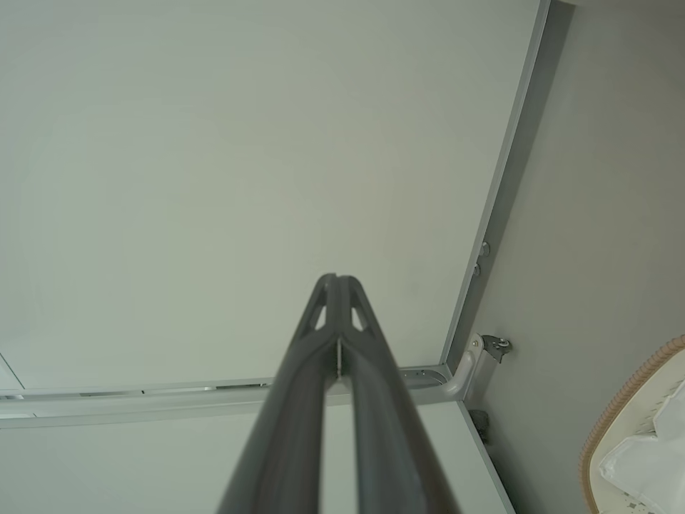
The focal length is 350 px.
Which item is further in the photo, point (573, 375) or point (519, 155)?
point (519, 155)

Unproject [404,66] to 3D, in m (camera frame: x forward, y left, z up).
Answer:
(0.647, -0.109, 0.338)

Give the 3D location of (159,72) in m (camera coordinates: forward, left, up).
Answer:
(0.588, 0.309, 0.311)

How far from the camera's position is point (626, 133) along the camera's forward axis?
0.56 m

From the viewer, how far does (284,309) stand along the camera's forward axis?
0.88 meters

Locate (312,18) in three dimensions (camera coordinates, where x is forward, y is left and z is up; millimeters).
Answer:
(592, 51, 391)

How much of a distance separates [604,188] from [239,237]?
2.241 feet

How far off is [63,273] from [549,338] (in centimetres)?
104.9

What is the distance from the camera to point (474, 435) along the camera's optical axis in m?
0.89

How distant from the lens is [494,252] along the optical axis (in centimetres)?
92.3

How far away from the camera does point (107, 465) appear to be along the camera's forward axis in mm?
737

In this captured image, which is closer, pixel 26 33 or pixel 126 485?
pixel 26 33

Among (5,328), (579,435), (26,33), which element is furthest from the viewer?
(5,328)

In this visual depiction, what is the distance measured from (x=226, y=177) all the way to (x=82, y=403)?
30.06 inches

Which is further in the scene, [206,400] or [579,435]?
[206,400]

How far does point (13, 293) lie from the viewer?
0.73 m

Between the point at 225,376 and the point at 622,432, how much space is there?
2.905 feet

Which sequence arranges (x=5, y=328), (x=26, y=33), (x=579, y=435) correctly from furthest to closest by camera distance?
(x=5, y=328) > (x=579, y=435) > (x=26, y=33)

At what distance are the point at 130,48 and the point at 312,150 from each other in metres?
0.34

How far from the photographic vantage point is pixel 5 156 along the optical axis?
1.959 feet

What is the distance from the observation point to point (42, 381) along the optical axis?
0.88 metres

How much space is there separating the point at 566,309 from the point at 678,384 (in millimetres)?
331

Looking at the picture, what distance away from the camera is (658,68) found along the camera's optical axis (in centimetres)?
50.3
